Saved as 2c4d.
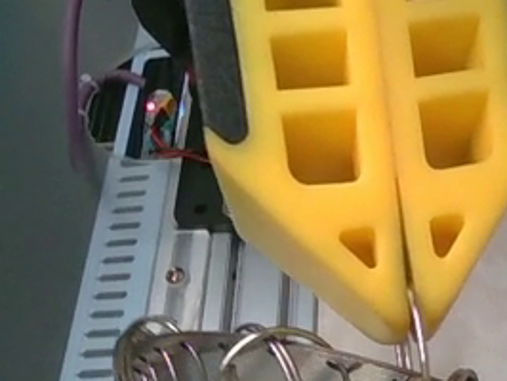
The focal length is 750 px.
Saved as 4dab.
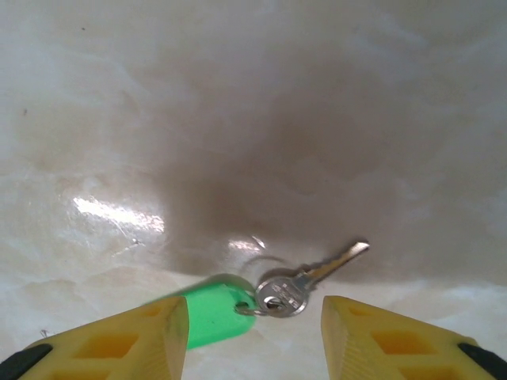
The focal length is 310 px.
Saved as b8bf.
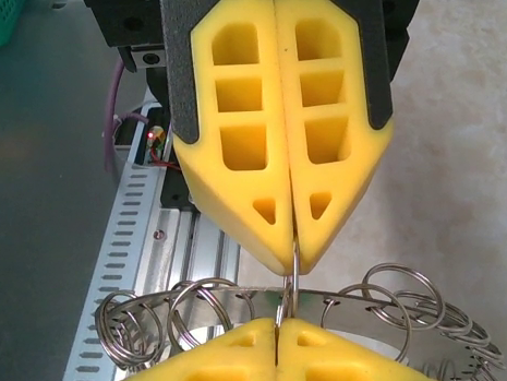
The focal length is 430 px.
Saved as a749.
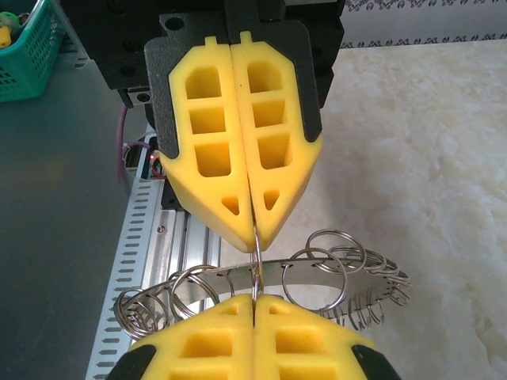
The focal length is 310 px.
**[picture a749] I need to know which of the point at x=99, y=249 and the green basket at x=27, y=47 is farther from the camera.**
The green basket at x=27, y=47

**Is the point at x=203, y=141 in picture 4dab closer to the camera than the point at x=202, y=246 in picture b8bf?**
Yes

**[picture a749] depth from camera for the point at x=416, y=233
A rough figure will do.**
0.37 m

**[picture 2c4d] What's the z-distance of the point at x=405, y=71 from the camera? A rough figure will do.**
0.10 m

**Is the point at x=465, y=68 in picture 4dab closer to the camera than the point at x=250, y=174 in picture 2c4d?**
Yes

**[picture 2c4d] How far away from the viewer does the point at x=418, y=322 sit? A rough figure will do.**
0.10 m

